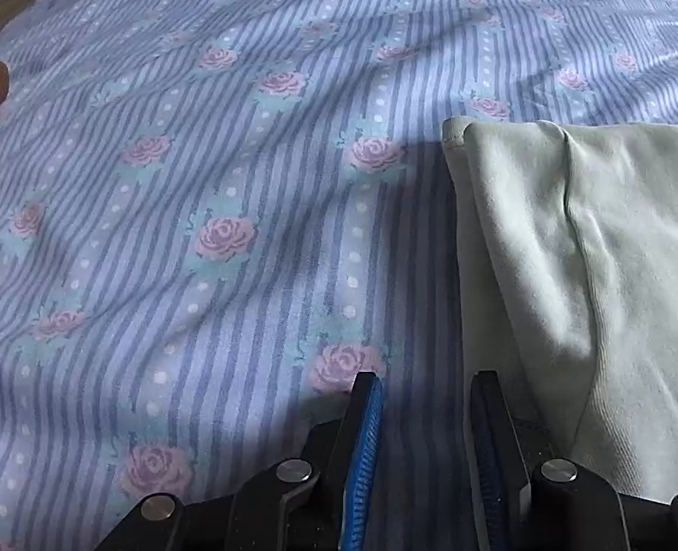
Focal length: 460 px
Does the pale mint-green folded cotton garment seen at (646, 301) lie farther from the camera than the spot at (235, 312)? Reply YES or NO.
NO
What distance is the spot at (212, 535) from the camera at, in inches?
2.7 inches
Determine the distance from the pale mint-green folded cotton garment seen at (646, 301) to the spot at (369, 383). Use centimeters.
8.2 centimeters
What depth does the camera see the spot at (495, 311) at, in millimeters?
125 millimeters
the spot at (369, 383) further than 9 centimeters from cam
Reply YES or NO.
YES
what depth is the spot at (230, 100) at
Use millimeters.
203 millimeters
